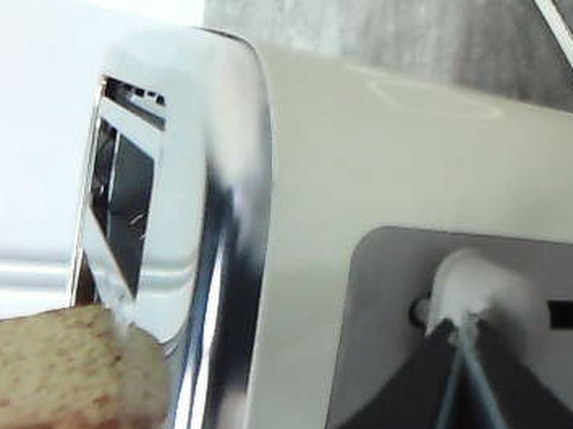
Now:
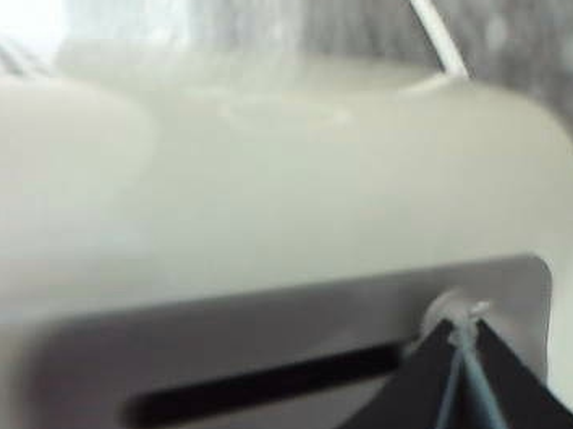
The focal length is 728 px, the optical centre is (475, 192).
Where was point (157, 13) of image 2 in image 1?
hidden
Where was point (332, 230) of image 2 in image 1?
[564, 205]
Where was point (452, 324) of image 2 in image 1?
on the gripper
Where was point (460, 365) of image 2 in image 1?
on the gripper
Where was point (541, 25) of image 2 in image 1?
out of view
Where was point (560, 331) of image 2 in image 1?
out of view
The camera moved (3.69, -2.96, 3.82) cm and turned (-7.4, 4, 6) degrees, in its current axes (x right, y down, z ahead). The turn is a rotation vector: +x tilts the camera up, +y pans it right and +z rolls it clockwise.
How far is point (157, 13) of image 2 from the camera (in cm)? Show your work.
Same point in image 1: hidden, so can't triangulate
Depth by eye ≈ 59.5 cm
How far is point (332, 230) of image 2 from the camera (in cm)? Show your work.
Same point in image 1: (564, 205)
Lens distortion: small
With the camera's turn undone = (564, 205) rotated by (7.4, -4, -6) degrees = (509, 104)
Parallax in x = 509 - 332 = 177 px
Pixels from centre = 509 - 475 = 34 px
Depth = (focal length * move right - pixels from centre * move ahead) / parallax = (728 * 3.69 - 34 * 3.82) / 177 = (2686.32 - 129.88) / 177 = 2556.44 / 177 = 14.4 cm
